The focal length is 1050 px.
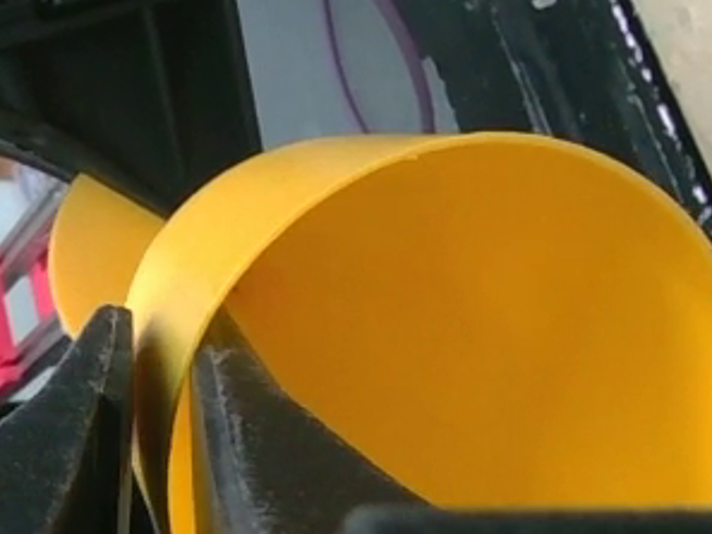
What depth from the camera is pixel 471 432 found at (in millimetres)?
175

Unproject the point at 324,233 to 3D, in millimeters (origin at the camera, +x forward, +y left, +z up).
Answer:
(173, 6, 6)

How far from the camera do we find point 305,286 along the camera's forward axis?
174 mm

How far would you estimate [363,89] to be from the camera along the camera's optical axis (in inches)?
24.52

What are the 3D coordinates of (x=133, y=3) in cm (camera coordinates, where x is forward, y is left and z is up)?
(25.3, 5.6, 6.6)

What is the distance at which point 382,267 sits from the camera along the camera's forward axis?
0.571 feet

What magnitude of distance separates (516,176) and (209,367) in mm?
66

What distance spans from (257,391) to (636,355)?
0.077 m

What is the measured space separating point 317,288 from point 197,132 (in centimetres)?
11.4

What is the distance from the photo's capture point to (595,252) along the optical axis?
0.531 ft

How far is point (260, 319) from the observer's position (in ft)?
0.565

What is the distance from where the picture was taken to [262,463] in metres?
0.087

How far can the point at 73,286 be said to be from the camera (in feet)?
0.889

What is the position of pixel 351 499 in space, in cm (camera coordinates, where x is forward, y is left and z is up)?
(8.1, 0.1, -1.8)

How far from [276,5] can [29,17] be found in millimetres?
456

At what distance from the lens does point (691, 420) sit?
6.27 inches
